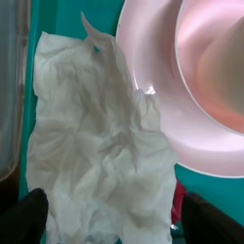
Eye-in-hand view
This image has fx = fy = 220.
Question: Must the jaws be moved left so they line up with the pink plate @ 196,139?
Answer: nope

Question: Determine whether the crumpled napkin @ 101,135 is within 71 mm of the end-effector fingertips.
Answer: yep

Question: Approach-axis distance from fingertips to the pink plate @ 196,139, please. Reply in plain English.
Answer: The fingertips would come level with the pink plate @ 196,139 after a forward move of 87 mm.

